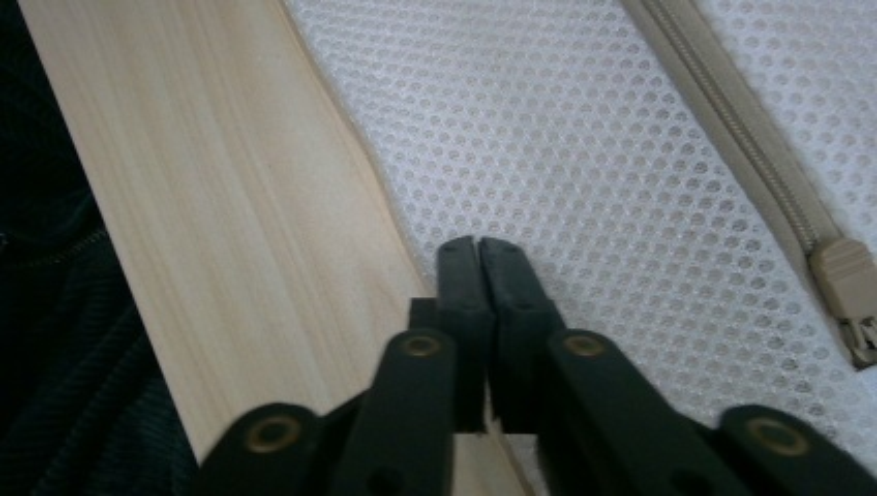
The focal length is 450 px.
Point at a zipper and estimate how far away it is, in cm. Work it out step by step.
Location: (832, 259)
Edge pixels: (743, 185), (792, 154)
Size in the image = √((792 - 743)² + (185 - 154)²) = 58 px
Actual size ≈ 1.3 cm
Distance = focal length · actual size / size in the image = 450 · 1.3 / 58 = 10.1 cm
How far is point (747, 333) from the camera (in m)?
0.102
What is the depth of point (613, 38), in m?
0.110
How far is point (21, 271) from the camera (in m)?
0.164
